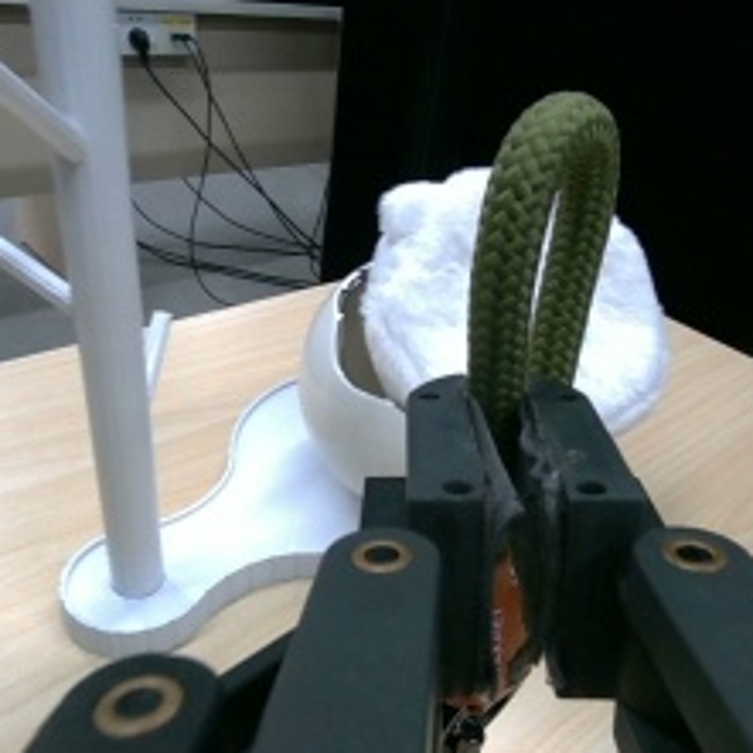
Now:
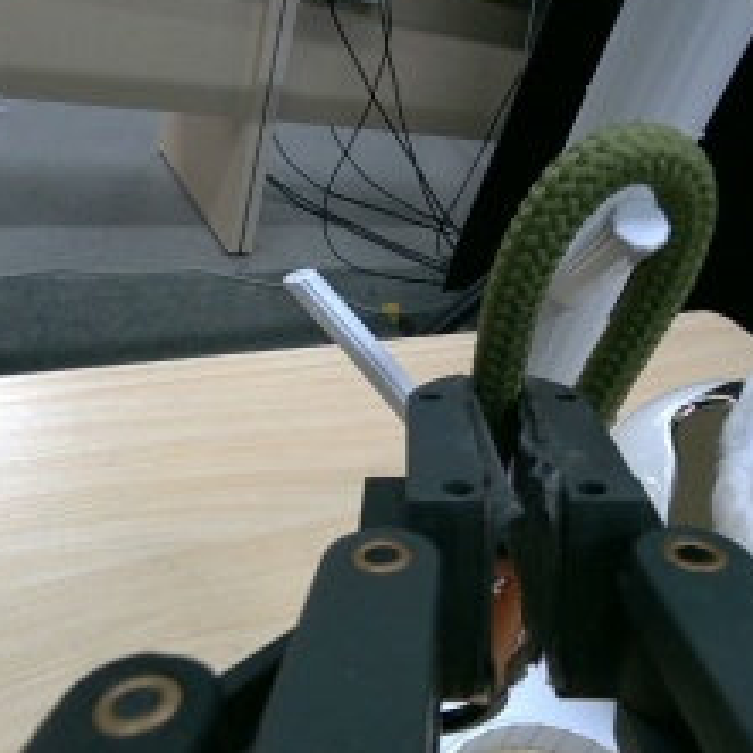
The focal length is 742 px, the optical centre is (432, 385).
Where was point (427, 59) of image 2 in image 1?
[253, 96]
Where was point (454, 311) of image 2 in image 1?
hidden
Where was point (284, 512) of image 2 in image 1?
[82, 456]
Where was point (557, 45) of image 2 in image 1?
[360, 56]
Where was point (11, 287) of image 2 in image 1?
out of view
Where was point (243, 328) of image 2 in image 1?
hidden
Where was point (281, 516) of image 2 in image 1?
[79, 458]
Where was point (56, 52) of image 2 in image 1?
out of view
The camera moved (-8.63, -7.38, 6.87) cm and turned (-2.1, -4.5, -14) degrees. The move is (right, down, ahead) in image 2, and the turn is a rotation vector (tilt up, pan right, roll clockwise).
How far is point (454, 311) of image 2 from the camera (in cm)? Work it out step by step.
Same point in image 1: hidden, so can't triangulate
Depth by eye ~ 154.1 cm
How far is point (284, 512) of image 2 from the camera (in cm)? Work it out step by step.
Same point in image 1: (82, 456)
Lens distortion: small
Corrected for the turn = (82, 456) rotated by (2.1, 4.5, 14) degrees = (147, 350)
Shift in y = 350 - 512 = -162 px
Pixels from centre = 350 - 385 = -35 px
Depth = (focal length * move down - pixels from centre * move ahead) / shift = (742 * (-7.38) - (-35) * 6.87) / (-162) = (-5475.96 - (-240.45)) / (-162) = -5235.51 / (-162) = 32.3 cm
